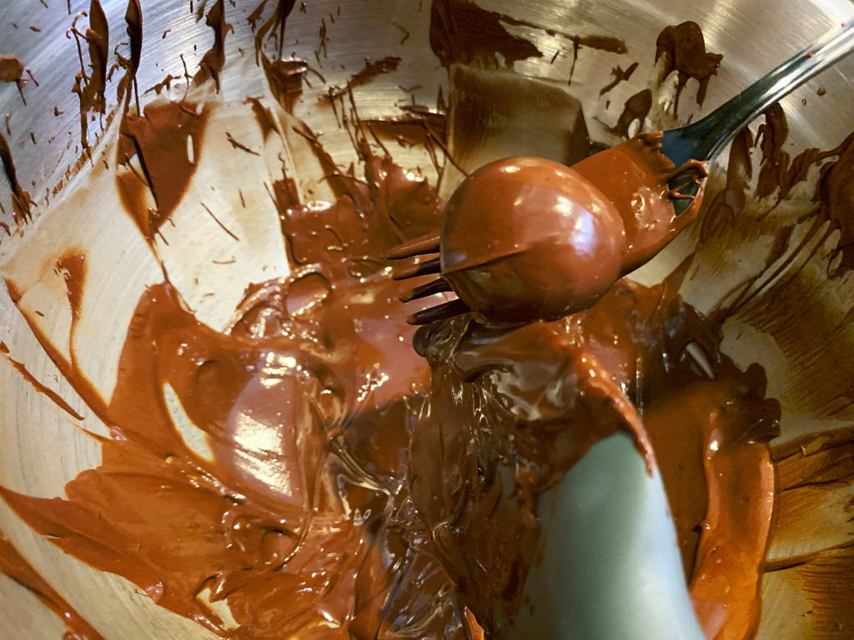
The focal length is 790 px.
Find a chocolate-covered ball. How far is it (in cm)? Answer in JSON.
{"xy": [530, 242], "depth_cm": 15.5}
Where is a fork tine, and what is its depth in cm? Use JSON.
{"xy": [439, 312], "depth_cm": 19.9}
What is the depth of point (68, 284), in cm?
20.5
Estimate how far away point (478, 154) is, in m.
0.259
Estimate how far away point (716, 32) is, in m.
0.213
